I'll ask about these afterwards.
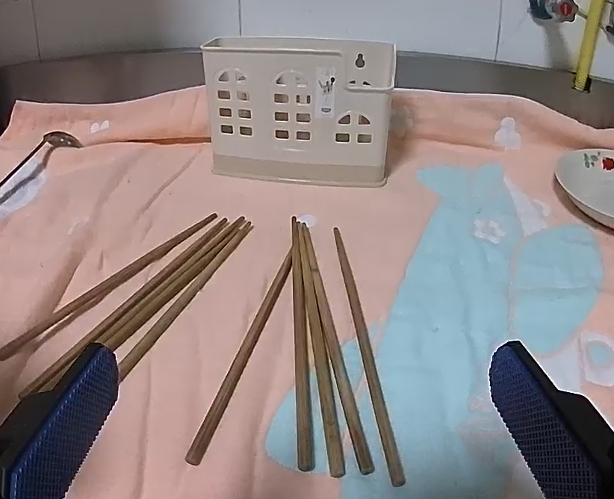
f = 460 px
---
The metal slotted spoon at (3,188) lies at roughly 18 inches from the camera.
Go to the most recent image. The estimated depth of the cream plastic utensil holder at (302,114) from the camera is 17 inches.
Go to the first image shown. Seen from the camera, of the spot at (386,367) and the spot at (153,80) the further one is the spot at (153,80).
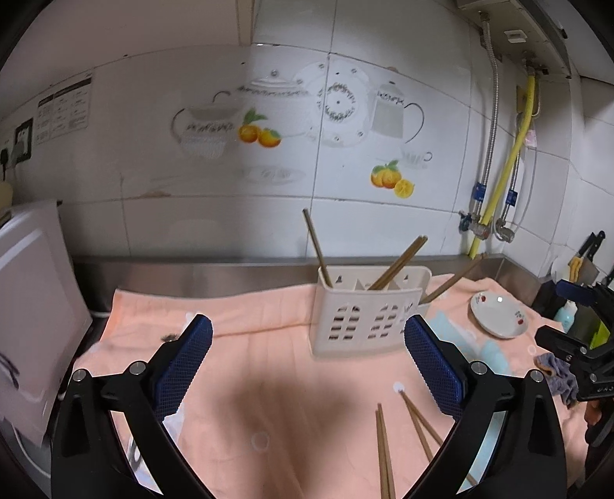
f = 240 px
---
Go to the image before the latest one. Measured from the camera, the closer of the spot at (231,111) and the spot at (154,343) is the spot at (154,343).
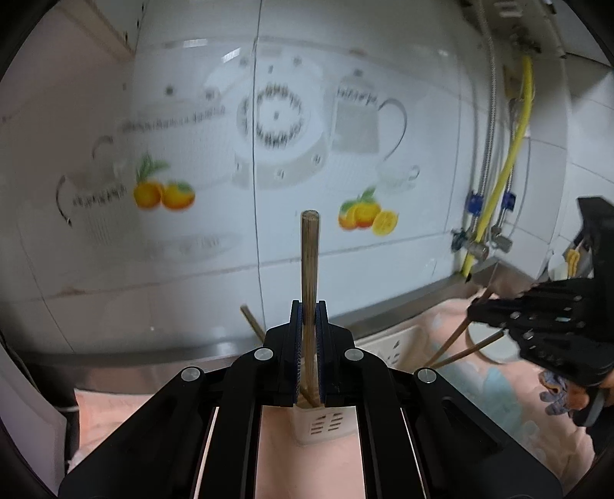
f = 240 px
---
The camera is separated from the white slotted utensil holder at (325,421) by 8 inches.
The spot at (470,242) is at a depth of 15 inches.
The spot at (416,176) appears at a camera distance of 12 inches.
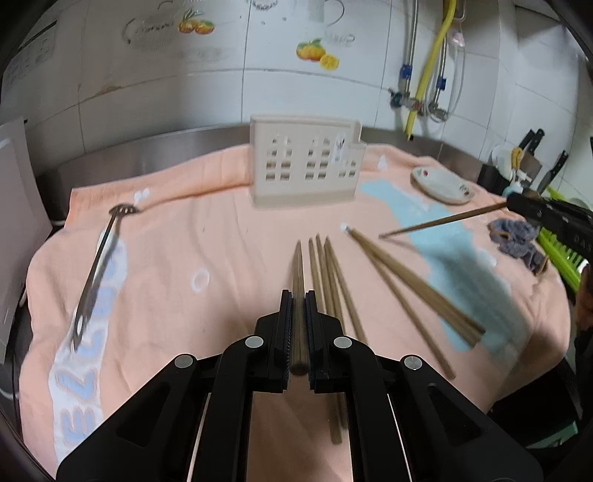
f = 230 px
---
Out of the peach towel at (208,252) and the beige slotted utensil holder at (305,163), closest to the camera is the peach towel.
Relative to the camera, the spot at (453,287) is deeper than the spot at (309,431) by 5 inches.
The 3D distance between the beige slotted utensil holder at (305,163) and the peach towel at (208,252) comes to 8 inches.
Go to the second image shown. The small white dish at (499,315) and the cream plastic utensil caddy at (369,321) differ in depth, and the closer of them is the cream plastic utensil caddy.
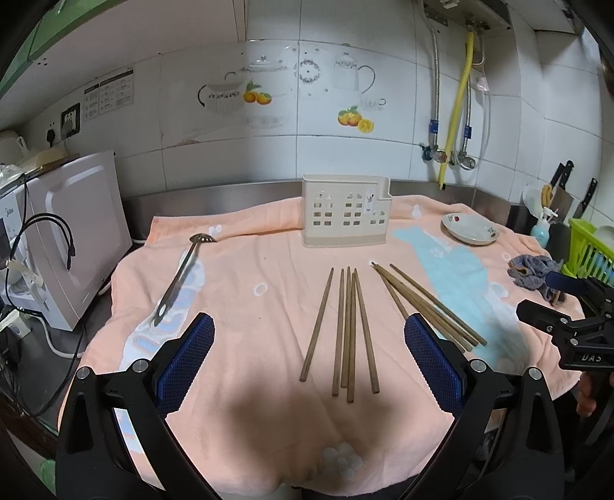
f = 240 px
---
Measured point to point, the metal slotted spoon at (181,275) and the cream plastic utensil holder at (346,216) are 13 inches apart.
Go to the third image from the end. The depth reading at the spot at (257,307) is 11 inches.
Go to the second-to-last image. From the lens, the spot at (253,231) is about 12 inches away.
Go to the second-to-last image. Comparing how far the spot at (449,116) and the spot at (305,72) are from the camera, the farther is the spot at (449,116).
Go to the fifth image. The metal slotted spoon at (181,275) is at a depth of 15 inches.
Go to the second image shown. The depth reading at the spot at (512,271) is 21 inches.
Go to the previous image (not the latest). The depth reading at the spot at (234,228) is 12 inches.
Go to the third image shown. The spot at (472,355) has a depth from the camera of 15 inches.
